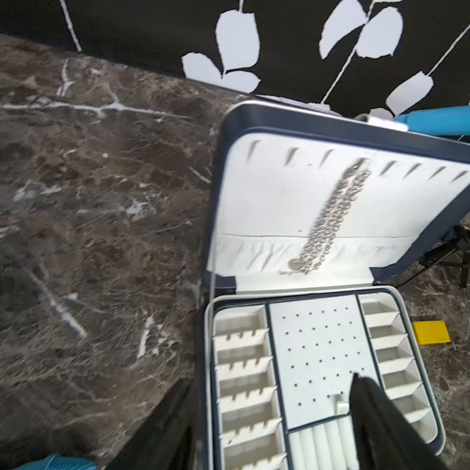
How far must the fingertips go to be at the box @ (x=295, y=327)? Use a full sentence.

The box @ (x=295, y=327) sits 7.1 inches from the gripper's fingertips.

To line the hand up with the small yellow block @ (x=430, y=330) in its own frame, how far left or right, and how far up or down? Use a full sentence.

The in-plane displacement from the gripper axis to the small yellow block @ (x=430, y=330) amounts to 9.0 inches right and 8.1 inches down.

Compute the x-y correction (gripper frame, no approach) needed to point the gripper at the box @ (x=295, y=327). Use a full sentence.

In the gripper's frame, pointing the fingers straight at the box @ (x=295, y=327) calls for a shift of 0.8 inches right and 4.4 inches down.

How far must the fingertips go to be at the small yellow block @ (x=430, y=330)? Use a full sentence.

The small yellow block @ (x=430, y=330) sits 15.1 inches from the gripper's fingertips.

